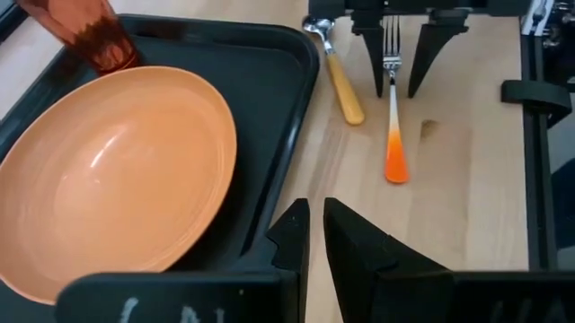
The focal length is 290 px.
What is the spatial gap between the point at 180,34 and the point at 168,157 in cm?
19.9

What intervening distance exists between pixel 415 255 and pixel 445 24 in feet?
0.85

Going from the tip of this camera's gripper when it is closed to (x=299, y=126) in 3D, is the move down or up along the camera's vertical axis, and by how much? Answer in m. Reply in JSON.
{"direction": "up", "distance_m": 0.056}

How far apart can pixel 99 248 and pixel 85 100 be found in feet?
0.56

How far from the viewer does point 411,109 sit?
0.985ft

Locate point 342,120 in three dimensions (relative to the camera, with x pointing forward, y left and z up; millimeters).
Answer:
(306, -55, 46)

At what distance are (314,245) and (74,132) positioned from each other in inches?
11.29

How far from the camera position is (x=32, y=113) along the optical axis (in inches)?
14.13

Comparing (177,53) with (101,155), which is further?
(177,53)

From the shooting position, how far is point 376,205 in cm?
26.0

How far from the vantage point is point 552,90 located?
28.1 cm

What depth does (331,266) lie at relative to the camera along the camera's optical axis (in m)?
0.09

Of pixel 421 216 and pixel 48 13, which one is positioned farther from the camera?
pixel 48 13

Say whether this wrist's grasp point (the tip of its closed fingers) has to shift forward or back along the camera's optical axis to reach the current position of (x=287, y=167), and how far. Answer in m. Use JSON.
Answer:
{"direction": "forward", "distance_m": 0.163}

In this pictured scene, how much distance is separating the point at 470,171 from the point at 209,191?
238 millimetres

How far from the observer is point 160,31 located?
404mm

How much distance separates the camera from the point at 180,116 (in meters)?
0.32

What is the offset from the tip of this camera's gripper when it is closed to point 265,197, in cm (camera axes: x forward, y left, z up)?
(16.3, 3.3, -1.2)

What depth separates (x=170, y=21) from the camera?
39.4cm

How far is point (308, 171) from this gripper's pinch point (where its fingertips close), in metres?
0.17

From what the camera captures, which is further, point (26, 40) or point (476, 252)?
point (26, 40)

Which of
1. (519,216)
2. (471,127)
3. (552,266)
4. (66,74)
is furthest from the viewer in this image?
(66,74)

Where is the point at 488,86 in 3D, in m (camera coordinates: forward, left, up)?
(0.301, -0.207, 0.082)

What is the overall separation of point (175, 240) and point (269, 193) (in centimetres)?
9.3

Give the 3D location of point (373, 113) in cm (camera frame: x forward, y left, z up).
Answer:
(30.5, -8.7, 5.4)

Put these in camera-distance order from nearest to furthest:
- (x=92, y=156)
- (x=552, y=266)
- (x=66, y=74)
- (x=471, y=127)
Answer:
(x=552, y=266) → (x=471, y=127) → (x=92, y=156) → (x=66, y=74)

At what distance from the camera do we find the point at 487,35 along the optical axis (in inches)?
13.11
